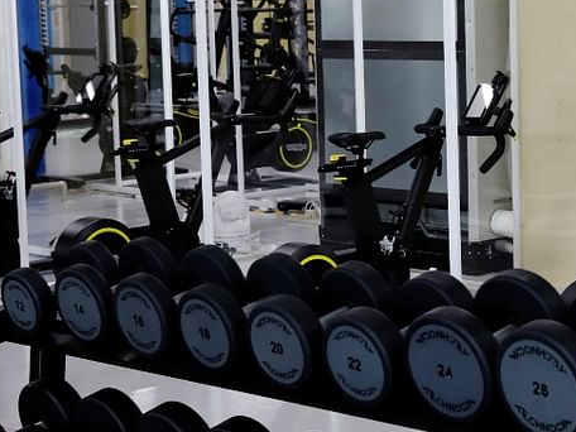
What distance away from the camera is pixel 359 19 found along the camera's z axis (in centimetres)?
725

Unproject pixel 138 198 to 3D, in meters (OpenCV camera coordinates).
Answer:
(-0.90, -0.10, 9.04)

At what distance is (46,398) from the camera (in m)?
3.50

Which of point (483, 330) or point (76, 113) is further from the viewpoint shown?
point (76, 113)

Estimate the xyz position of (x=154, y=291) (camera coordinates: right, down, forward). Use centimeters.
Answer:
(-27, 15, 301)

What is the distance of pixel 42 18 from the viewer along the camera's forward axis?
24.4 feet

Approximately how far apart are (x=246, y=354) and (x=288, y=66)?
6755mm

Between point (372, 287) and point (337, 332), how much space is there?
0.97 feet

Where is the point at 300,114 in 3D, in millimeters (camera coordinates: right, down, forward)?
(81, -664, 9737)

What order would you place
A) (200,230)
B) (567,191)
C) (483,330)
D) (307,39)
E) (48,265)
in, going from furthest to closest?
(307,39) → (200,230) → (567,191) → (48,265) → (483,330)

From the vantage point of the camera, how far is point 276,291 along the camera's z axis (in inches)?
120

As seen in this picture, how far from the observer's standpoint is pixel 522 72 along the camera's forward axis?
6404mm

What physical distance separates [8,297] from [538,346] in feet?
4.96

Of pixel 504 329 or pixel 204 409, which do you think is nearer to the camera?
pixel 504 329

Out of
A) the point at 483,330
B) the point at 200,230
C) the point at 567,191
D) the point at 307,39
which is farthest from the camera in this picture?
the point at 307,39

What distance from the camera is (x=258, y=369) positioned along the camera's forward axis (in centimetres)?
287

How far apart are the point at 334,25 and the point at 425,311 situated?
4.90m

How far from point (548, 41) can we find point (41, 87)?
8.83 feet

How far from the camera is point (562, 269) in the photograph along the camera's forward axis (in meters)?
6.28

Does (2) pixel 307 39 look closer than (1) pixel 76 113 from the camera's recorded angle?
No

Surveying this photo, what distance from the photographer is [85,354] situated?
3257 mm

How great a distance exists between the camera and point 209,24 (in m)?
8.81

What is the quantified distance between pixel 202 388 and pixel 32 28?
269cm
